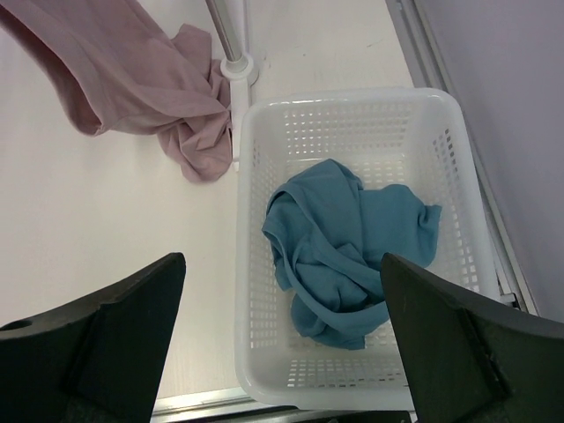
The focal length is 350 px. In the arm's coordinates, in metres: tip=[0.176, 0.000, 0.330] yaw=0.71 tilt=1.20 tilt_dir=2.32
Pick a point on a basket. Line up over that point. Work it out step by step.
Basket: pixel (251, 159)
Spot straight below the gripper: (307, 305)
Gap right in the image ≈ -0.061 m
Gap up in the image ≈ 0.167 m
Image right, in the arm's axes = (cos(yaw), sin(yaw)) = (cos(0.71), sin(0.71)) = (0.758, 0.652)
Image up, in the arm's axes = (-sin(yaw), cos(yaw)) = (-0.652, 0.758)
Move = gap right × image right + gap up × image up = -0.061 × (0.758, 0.652) + 0.167 × (-0.652, 0.758) = (-0.155, 0.087) m
Target = tip + move = (0.176, 0.000) + (-0.155, 0.087) = (0.021, 0.087) m
Distance to move = √((-0.155)² + 0.087²) = 0.178 m
Already lined up (within 0.02 m)? 0.178 ≥ 0.02, so no
